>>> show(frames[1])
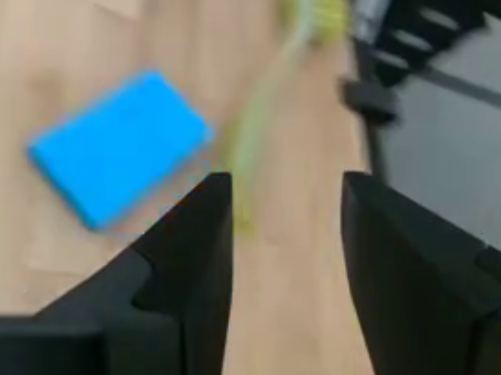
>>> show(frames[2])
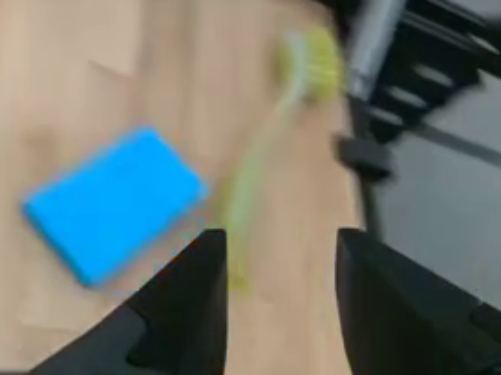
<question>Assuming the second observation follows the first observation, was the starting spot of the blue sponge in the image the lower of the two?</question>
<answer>No.</answer>
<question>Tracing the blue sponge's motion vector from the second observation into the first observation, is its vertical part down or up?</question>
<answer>Up.</answer>
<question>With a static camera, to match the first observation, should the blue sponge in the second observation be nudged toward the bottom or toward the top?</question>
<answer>Toward the top.</answer>
